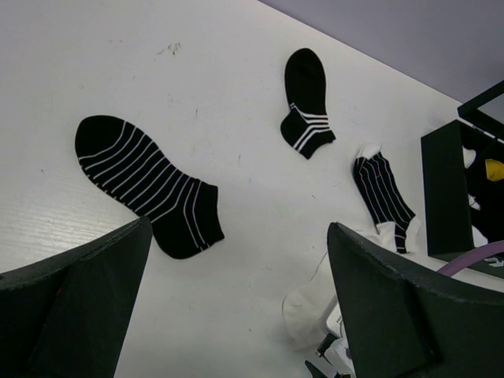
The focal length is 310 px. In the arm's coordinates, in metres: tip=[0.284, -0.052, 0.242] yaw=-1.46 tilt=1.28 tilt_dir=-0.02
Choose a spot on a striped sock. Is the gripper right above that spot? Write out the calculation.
Striped sock: at (123, 161)
Where the gripper would land: (161, 274)
Error right in the picture: about -0.060 m
Error up in the picture: about 0.123 m
Picture right, in the arm's axes = (cos(yaw), sin(yaw)) = (cos(-1.46), sin(-1.46)) = (0.111, -0.994)
Picture up, in the arm's axes = (-sin(yaw), cos(yaw)) = (0.994, 0.111)
Move = error right * picture right + error up * picture up = -0.060 * (0.111, -0.994) + 0.123 * (0.994, 0.111) = (0.116, 0.073) m
New position = tip + move = (0.284, -0.052) + (0.116, 0.073) = (0.400, 0.021) m
Length of the move = sqrt(0.116^2 + 0.073^2) = 0.137 m
Lined up (within 0.02 m)? 0.137 >= 0.02, so no
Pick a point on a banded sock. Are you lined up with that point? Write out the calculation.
Banded sock: at (305, 129)
Where the gripper would land: (161, 274)
Error right in the picture: about 0.193 m
Error up in the picture: about 0.232 m
Picture right, in the arm's axes = (cos(yaw), sin(yaw)) = (cos(-1.46), sin(-1.46)) = (0.111, -0.994)
Picture up, in the arm's axes = (-sin(yaw), cos(yaw)) = (0.994, 0.111)
Move = error right * picture right + error up * picture up = 0.193 * (0.111, -0.994) + 0.232 * (0.994, 0.111) = (0.252, -0.166) m
New position = tip + move = (0.284, -0.052) + (0.252, -0.166) = (0.536, -0.218) m
Length of the move = sqrt(0.252^2 + (-0.166)^2) = 0.302 m
Lined up (within 0.02 m)? 0.302 >= 0.02, so no
